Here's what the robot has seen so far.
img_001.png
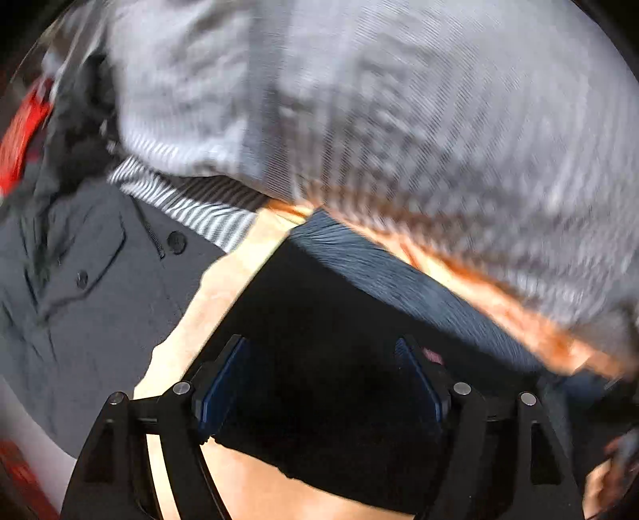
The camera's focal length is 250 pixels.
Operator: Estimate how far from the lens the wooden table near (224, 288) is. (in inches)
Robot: Roughly 8.3 inches from the viewpoint.
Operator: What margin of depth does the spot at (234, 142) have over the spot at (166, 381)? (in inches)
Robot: Just about 1.2 inches.
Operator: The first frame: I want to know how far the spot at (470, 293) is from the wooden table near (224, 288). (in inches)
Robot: roughly 9.3 inches
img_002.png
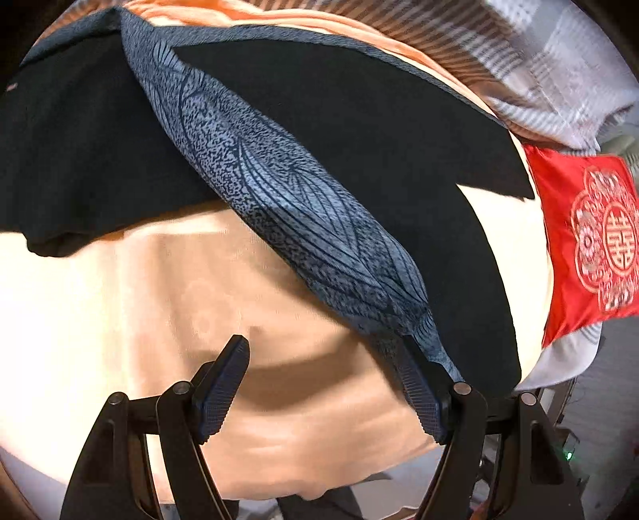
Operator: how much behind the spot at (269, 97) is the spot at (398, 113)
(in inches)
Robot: It's 1.7 inches farther away.
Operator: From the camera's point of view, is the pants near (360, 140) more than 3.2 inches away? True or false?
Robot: true
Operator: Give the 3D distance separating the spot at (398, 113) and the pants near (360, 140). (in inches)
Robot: Looks like 2.4 inches.
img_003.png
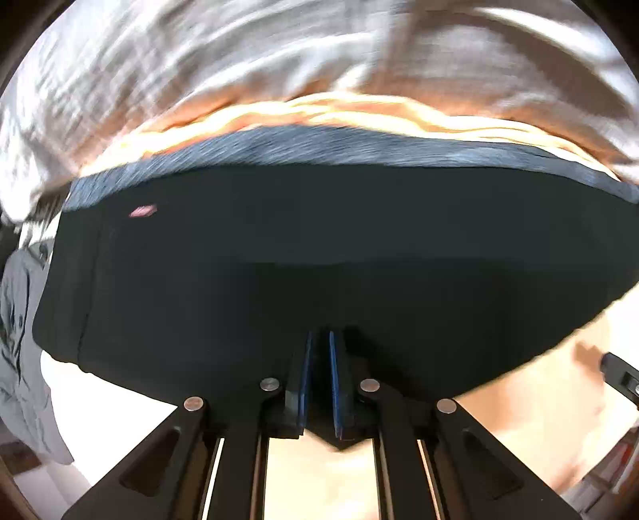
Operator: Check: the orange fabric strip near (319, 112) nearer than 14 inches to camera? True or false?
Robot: true
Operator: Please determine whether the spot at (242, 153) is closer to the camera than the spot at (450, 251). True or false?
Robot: false
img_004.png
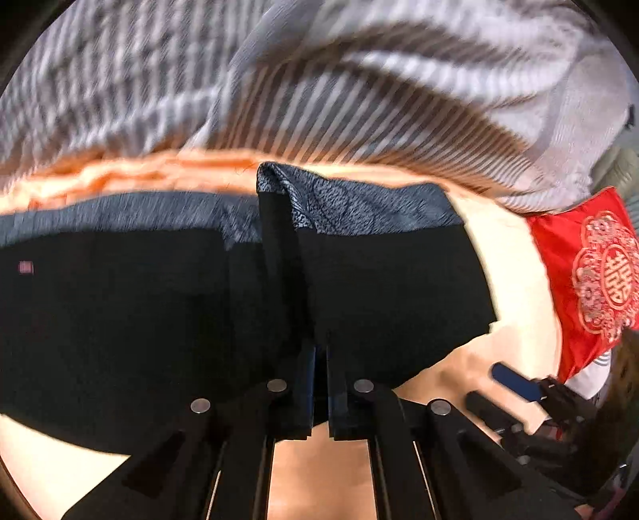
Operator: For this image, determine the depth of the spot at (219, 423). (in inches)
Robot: Maybe 2.5 inches.
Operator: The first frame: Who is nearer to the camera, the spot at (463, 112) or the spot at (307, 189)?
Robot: The spot at (463, 112) is nearer the lens.
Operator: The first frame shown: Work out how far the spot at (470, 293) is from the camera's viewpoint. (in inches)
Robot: Maybe 8.2 inches.
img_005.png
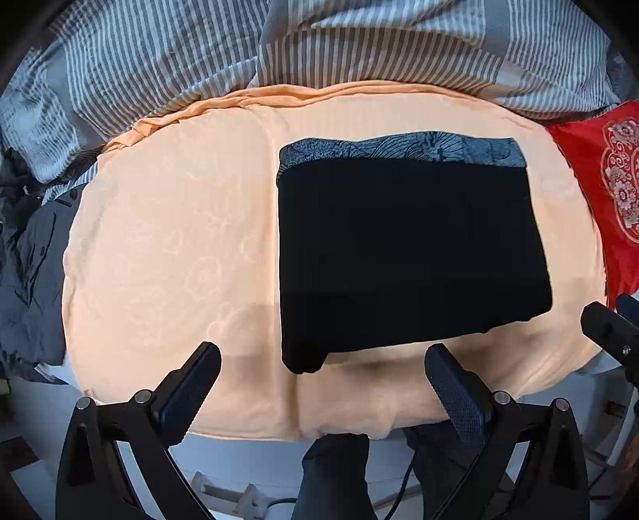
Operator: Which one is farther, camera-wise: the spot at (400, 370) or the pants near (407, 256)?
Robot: The spot at (400, 370) sits farther back.
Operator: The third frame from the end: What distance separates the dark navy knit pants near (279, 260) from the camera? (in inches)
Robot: Approximately 5.5 inches.
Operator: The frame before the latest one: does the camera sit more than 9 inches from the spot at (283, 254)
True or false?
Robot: false
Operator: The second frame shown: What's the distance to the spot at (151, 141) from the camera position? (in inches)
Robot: I'd say 4.3 inches.
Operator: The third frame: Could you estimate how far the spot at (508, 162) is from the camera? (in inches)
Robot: Depth: 5.8 inches.
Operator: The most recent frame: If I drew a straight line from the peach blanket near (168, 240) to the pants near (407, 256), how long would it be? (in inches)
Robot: Best guess: 11.0 inches.
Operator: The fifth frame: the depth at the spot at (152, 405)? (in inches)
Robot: About 2.4 inches.
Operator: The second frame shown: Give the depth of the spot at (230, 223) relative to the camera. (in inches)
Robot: It's roughly 5.2 inches from the lens.
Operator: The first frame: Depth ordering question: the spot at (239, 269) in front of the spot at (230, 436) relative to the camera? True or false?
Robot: false
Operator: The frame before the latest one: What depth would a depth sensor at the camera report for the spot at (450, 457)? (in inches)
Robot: It's about 1.7 inches away.
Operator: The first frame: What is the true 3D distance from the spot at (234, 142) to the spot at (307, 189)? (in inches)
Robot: The distance is about 3.4 inches.
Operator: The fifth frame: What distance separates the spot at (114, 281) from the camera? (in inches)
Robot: Estimated at 10.2 inches.
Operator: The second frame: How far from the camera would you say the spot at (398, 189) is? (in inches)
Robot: The spot at (398, 189) sits about 7.0 inches away.
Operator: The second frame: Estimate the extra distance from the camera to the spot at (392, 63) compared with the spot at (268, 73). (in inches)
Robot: That's about 1.8 inches.
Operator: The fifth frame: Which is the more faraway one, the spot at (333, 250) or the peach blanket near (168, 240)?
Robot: The peach blanket near (168, 240) is the farther one.
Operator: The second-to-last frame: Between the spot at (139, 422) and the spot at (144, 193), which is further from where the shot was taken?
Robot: The spot at (144, 193) sits farther back.
